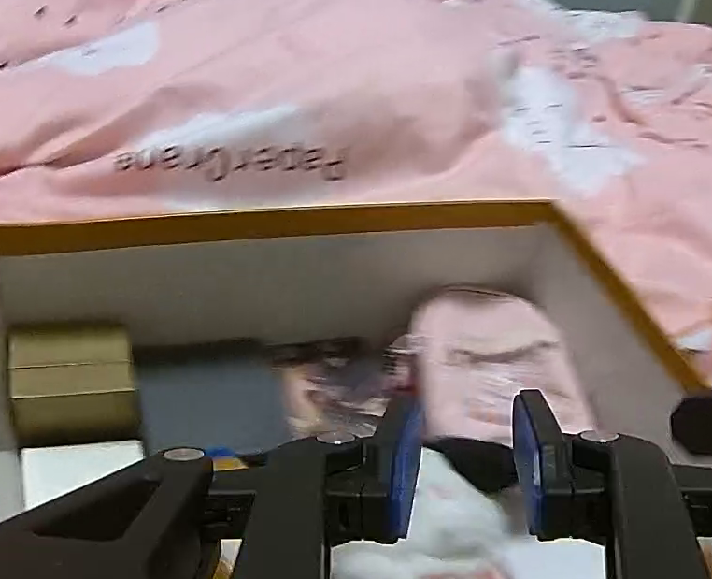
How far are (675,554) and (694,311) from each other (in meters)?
0.440

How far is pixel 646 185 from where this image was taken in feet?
2.039

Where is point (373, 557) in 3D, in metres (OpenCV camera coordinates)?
(0.004, 0.103, 0.256)

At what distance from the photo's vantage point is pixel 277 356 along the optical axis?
1.227 feet

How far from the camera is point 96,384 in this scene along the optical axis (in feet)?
0.966

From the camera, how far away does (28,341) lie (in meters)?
0.300

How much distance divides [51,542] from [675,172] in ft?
2.334

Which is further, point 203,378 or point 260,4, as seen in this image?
point 260,4

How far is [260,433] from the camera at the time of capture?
0.323m

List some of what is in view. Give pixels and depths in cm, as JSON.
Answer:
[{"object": "crumpled pink duvet", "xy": [305, 86], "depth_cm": 53.1}]

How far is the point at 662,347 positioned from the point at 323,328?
178 millimetres

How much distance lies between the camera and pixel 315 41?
1.854 feet

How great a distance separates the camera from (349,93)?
20.82 inches

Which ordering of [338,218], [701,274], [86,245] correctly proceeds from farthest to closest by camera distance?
[701,274], [338,218], [86,245]

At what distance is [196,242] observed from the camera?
316 millimetres

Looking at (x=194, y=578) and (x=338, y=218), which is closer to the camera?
(x=194, y=578)

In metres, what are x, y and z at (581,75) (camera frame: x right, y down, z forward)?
(0.264, -0.254, 0.768)

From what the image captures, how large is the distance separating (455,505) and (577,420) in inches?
4.03
